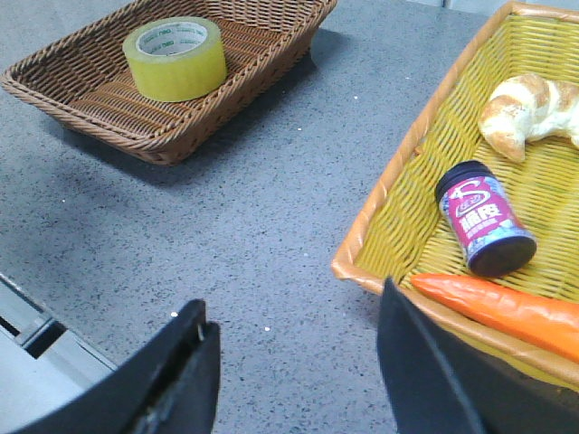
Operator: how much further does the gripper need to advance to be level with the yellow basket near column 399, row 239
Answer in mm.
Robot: 206mm or so.
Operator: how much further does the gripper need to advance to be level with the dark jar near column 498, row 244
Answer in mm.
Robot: 178mm or so.
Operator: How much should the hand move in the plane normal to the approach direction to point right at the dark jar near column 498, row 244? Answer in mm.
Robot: It's 138mm right and 59mm down.
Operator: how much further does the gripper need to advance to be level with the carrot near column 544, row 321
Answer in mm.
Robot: 137mm or so.
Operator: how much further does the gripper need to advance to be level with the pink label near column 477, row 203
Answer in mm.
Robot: 209mm or so.
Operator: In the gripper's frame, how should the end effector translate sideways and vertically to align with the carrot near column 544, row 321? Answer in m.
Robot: Shift 0.154m right and 0.092m down.
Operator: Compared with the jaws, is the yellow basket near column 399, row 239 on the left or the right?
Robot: The yellow basket near column 399, row 239? right.
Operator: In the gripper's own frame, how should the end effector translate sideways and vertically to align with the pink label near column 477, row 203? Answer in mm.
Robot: Move 134mm right and 42mm down.
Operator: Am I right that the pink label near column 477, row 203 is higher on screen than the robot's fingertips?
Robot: Yes.
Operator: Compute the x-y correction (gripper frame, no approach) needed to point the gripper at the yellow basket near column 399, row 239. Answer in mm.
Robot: It's 80mm right and 69mm down.
